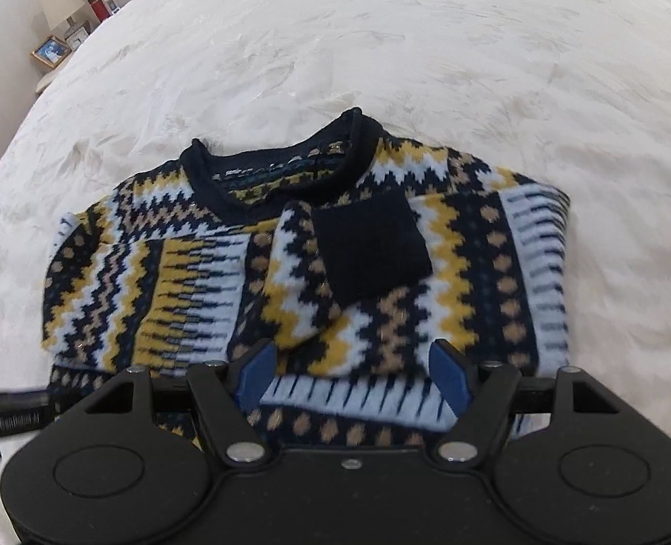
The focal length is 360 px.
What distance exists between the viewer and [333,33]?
1.340ft

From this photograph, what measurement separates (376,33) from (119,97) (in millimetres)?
428

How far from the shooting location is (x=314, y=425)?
20.0 centimetres

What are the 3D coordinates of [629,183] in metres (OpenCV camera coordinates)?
(0.246, -0.076, 0.221)

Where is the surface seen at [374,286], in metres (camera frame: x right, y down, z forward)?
(0.024, 0.009, 0.227)

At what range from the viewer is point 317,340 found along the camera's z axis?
22.1cm

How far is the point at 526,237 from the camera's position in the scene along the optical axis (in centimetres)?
21.3

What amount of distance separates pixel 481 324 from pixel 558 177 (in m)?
0.148

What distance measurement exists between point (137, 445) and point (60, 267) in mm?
320

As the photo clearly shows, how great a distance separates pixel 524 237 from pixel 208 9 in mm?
773

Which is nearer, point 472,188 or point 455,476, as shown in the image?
point 455,476

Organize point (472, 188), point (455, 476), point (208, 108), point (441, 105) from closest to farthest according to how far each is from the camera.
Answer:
point (455, 476), point (472, 188), point (441, 105), point (208, 108)

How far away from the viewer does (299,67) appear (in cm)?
38.0

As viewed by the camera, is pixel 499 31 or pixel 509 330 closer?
pixel 509 330

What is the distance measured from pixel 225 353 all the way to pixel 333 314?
3.06 inches

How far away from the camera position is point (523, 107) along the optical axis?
28.1cm

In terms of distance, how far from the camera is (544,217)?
0.693 ft

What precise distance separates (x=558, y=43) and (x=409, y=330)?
0.416 meters

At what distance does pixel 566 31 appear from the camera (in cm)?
33.1

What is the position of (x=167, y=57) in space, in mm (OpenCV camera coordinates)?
(-301, -377, 500)

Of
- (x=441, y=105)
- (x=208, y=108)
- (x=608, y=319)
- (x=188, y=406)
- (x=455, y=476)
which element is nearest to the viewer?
(x=455, y=476)

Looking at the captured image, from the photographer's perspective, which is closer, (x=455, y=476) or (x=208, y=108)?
(x=455, y=476)

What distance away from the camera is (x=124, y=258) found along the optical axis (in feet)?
0.942
